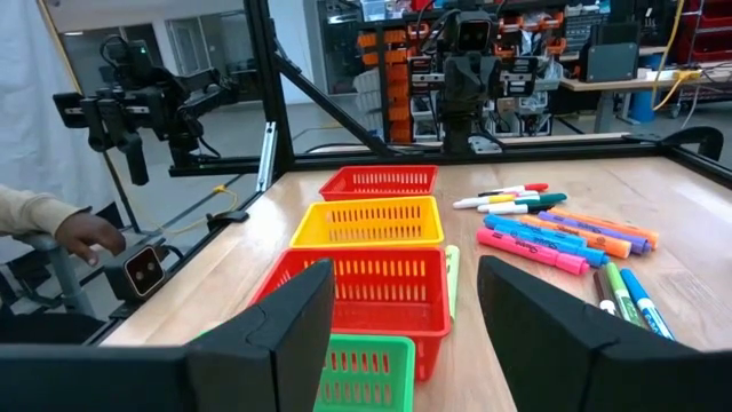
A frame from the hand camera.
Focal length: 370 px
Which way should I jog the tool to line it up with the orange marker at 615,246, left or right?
Right!
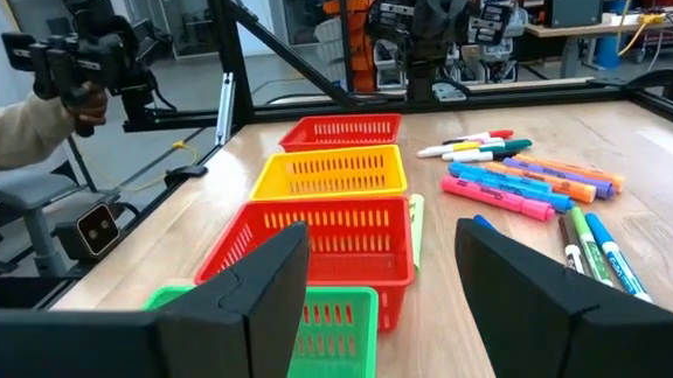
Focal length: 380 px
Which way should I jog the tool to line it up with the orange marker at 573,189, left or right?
Right!
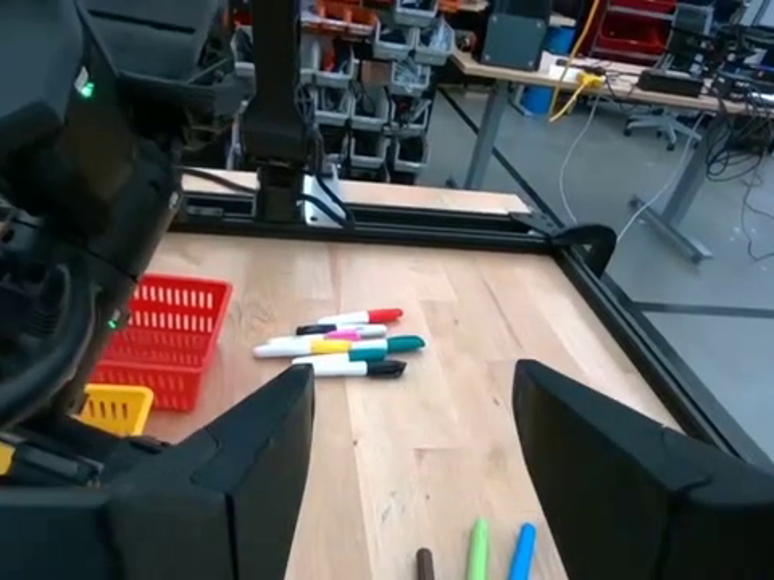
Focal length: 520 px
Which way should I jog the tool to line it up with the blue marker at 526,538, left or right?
Right!
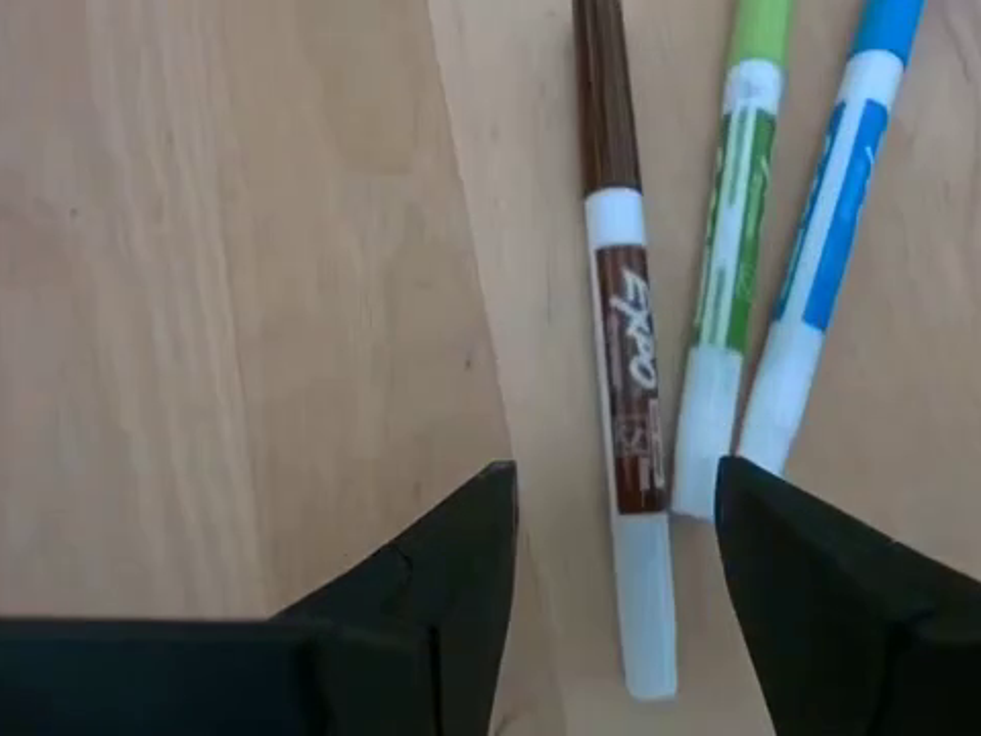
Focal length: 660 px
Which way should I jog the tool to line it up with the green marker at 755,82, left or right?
Right!
